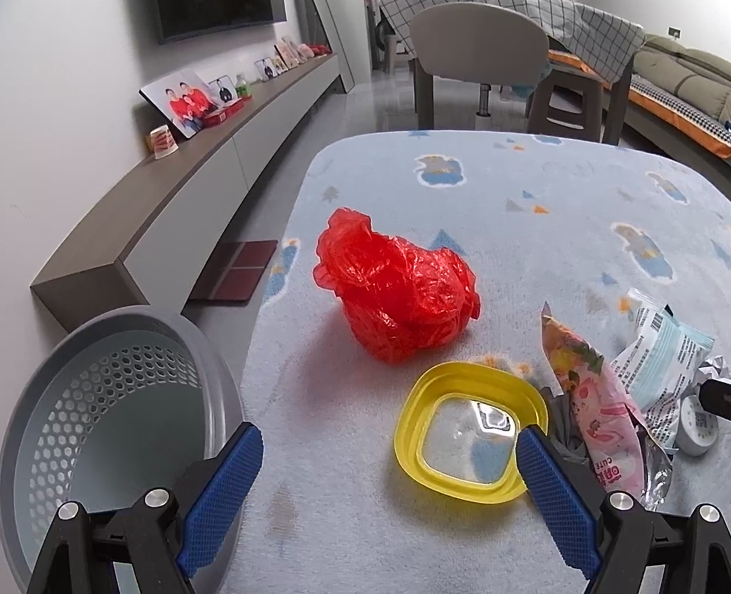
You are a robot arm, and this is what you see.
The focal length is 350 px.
Prompt: How far back is the point at (616,482) relative to the point at (186,489), as seen by the camera? [cm] Return JSON.
Response: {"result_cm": 4}

Prompt: is the camera less than 20 cm away from the point at (441,211)
Return JSON.
Response: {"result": false}

Prompt: Which object has the greater depth, the point at (192,347) or the point at (640,401)? Return JSON.
Response: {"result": "point at (192,347)"}

Prompt: Is the point at (526,250) or the point at (178,67) the nearer one? Return JSON.
Response: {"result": "point at (526,250)"}

